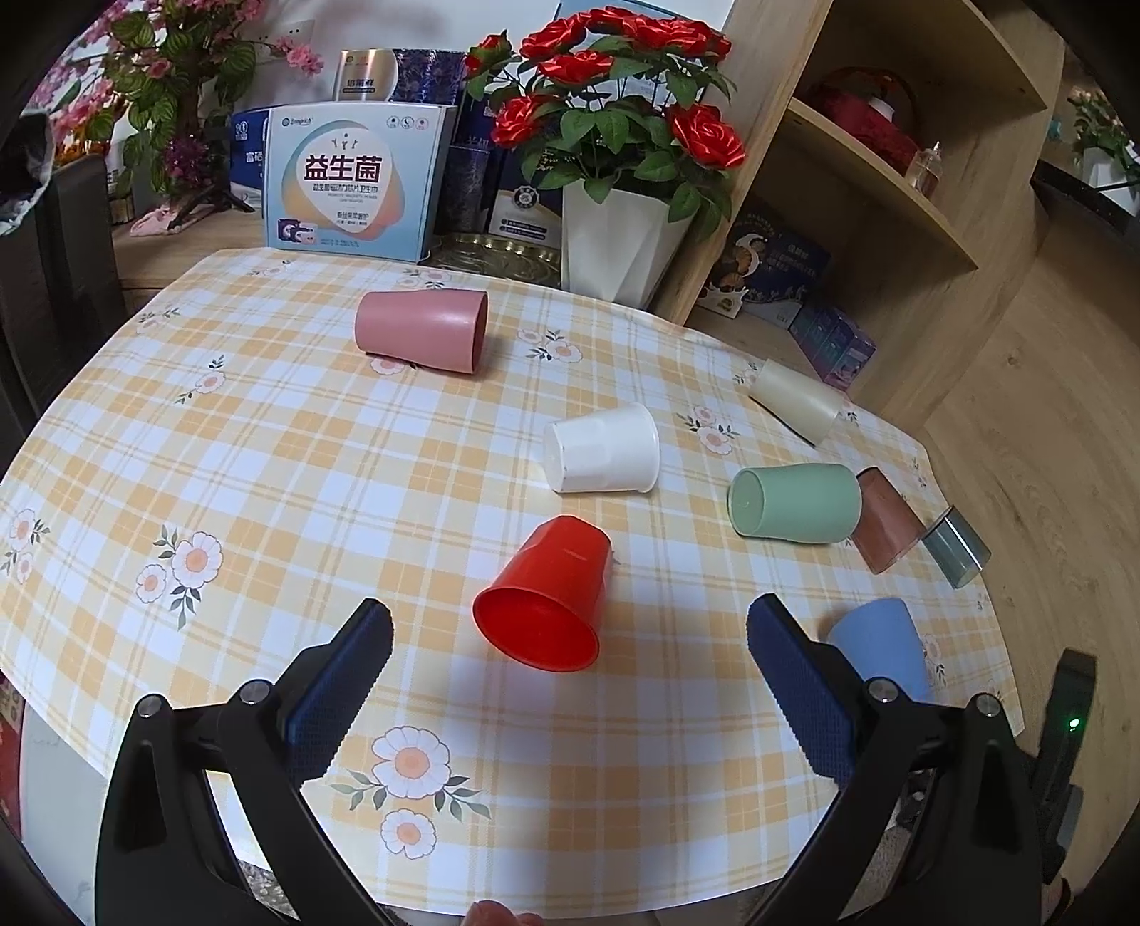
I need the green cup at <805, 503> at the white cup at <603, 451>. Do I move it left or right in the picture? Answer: left
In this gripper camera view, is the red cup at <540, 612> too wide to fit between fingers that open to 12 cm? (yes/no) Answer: No.
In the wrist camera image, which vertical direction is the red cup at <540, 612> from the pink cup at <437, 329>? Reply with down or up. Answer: down
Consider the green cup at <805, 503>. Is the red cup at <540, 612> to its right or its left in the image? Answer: left
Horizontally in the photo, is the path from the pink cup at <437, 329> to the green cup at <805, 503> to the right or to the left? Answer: right
